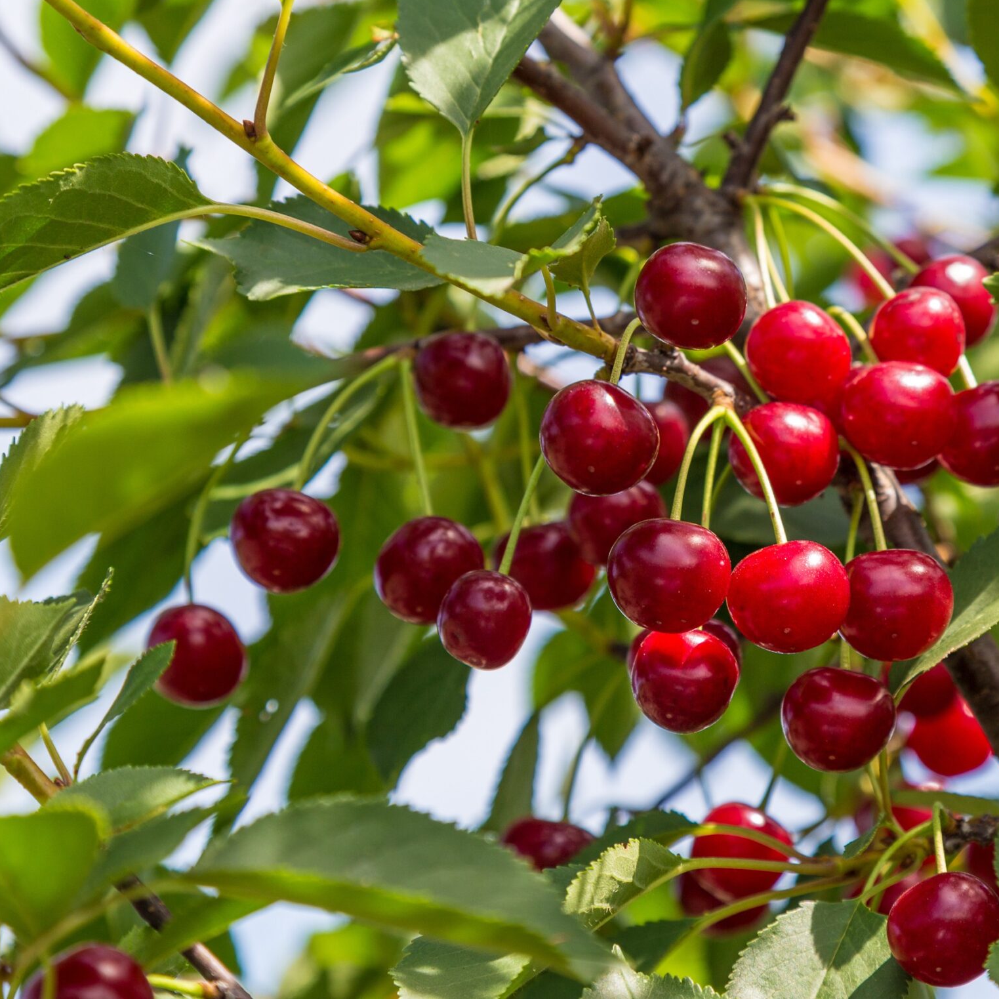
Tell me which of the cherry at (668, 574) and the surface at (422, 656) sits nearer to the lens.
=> cherry at (668, 574)
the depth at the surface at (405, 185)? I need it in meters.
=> 0.448
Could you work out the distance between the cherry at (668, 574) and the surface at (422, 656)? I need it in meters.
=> 0.124
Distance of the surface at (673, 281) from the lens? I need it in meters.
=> 0.291
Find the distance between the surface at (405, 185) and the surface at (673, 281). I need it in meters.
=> 0.172
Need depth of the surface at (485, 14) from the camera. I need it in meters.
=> 0.310
